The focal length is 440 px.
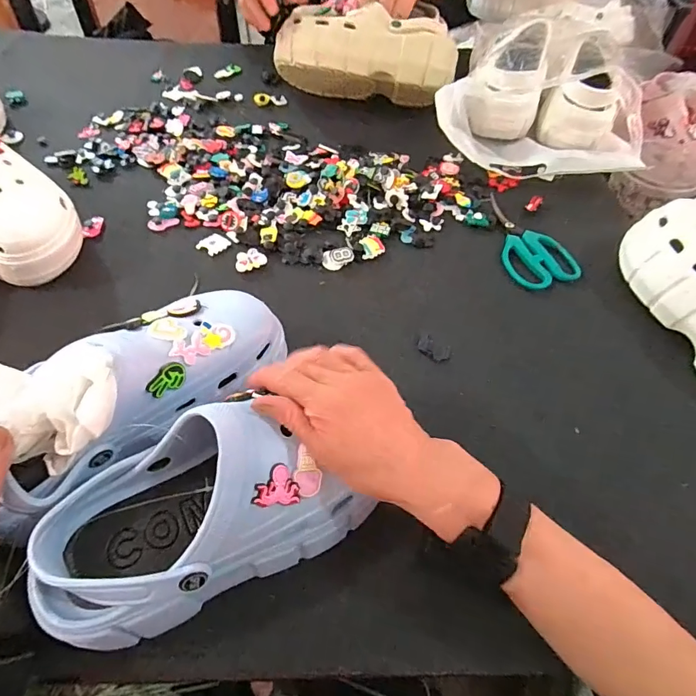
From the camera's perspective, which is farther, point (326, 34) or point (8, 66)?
point (8, 66)

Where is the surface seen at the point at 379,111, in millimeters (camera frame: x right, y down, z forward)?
(54, -397, 740)

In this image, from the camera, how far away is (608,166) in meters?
0.57

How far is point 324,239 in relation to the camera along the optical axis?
53.2 centimetres

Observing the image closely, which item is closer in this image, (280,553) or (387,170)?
(280,553)

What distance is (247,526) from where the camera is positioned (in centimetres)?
26.9

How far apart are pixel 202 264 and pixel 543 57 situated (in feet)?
1.89

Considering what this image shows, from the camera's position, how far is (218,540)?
26.2cm

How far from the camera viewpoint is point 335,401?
274mm

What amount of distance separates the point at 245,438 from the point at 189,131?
0.56 metres

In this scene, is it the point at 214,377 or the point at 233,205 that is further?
the point at 233,205

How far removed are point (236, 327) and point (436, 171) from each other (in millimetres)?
408

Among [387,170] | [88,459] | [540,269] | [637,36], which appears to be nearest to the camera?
[88,459]

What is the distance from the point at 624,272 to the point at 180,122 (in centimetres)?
64.1

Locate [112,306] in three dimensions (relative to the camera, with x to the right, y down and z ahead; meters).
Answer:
(-0.261, -0.047, 0.490)

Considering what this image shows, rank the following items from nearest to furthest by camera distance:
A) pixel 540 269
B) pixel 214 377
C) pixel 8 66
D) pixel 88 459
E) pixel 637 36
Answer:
pixel 88 459
pixel 214 377
pixel 540 269
pixel 8 66
pixel 637 36

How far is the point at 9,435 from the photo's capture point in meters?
0.27

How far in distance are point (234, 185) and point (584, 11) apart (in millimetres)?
1123

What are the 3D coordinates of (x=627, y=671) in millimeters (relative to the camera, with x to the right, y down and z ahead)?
(157, 181, 247)

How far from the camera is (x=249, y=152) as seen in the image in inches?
24.31

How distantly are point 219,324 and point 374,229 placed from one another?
26.8 cm

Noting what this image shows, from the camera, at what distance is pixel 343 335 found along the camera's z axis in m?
0.47

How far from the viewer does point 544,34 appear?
25.22 inches
